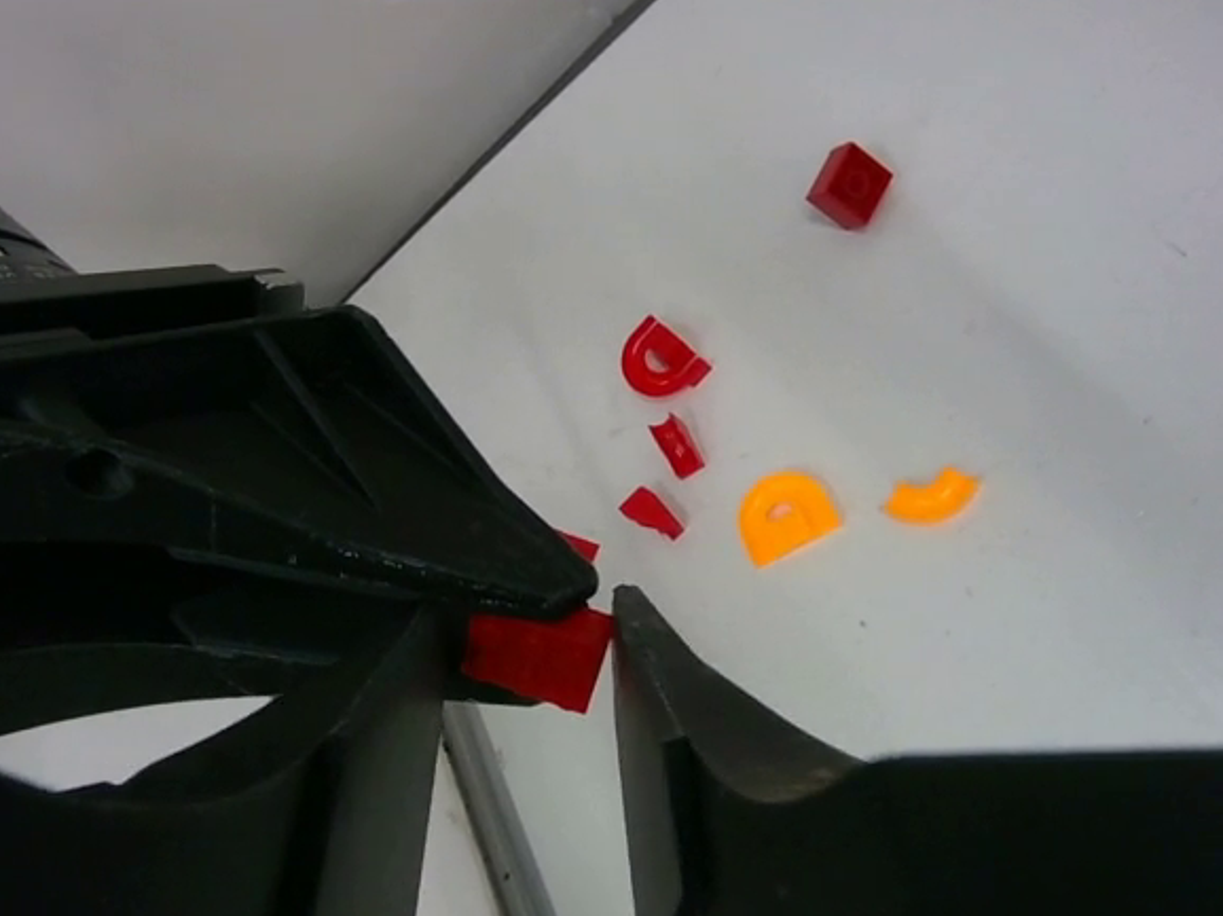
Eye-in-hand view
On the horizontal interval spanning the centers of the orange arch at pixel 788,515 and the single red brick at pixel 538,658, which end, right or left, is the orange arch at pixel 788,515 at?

Right.

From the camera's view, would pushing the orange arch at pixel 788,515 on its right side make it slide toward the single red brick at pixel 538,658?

Yes.

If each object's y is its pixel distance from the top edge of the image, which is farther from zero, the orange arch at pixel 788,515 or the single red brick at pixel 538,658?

The single red brick.

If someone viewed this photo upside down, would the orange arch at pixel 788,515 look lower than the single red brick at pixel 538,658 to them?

Yes.

